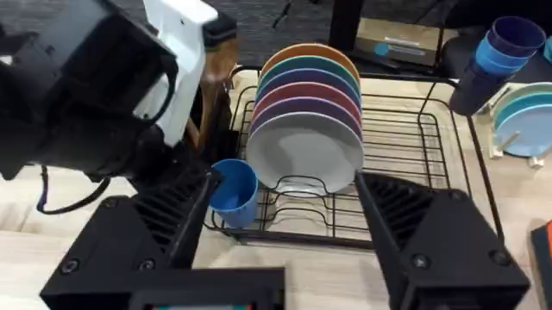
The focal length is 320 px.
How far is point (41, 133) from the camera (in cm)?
20.3
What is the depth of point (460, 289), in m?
0.105
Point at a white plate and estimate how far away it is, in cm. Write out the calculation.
Position in the image: (307, 148)
Endpoints: (246, 153), (363, 153)
Apparent span = 363 - 246 = 117 px
Actual span ≈ 17.2 cm
Distance from the camera = focal length · actual span / apparent span = 320 · 17.2 / 117 = 47.0 cm
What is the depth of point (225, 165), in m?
0.435
